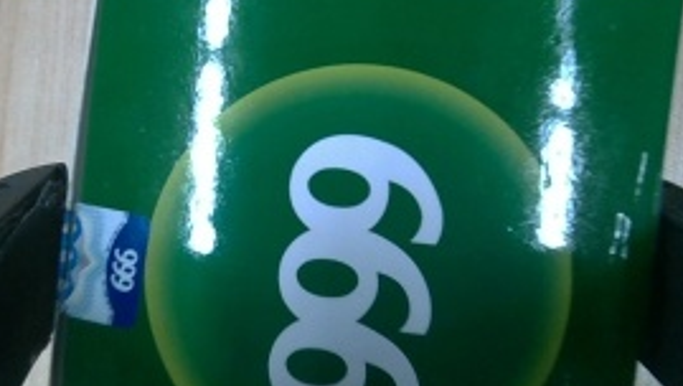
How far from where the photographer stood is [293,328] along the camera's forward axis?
70 mm

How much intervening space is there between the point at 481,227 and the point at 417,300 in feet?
0.04

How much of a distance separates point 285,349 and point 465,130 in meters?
0.04

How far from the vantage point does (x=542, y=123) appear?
70 mm

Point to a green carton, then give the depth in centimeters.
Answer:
(361, 105), 7.0 centimeters

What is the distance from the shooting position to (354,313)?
69 mm

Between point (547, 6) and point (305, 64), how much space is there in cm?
3.0

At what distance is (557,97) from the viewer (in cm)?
6.9

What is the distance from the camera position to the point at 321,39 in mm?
69

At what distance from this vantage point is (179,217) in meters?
0.07

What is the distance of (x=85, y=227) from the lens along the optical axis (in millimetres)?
63

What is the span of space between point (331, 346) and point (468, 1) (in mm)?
46

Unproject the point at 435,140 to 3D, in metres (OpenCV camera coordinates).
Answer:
(0.012, -0.007, 0.071)

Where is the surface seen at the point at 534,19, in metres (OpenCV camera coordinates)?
(0.023, -0.021, 0.069)

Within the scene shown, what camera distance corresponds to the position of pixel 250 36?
0.221 ft
